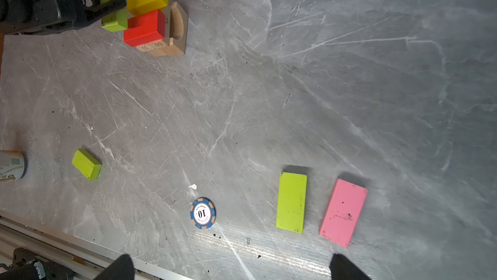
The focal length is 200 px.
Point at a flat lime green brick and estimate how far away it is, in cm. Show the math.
Position in the image: (291, 206)
Endpoints: (277, 201), (304, 203)
Size in pixels = √((304 - 277)² + (203 - 201)²) = 27 px
Physical size ≈ 2.9 cm
Distance from the camera = focal length × physical size / size in pixels = 200 × 2.9 / 27 = 21.5 cm
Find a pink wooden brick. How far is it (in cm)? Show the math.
Position in the image: (343, 212)
Endpoints: (332, 241), (353, 183)
Size in pixels = √((353 - 332)² + (241 - 183)²) = 62 px
Physical size ≈ 6.0 cm
Distance from the camera = focal length × physical size / size in pixels = 200 × 6.0 / 62 = 19.4 cm
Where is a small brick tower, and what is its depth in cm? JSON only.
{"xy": [153, 26], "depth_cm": 25.8}
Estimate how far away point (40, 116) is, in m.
0.46
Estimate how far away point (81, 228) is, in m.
0.38
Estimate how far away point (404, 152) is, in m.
0.20
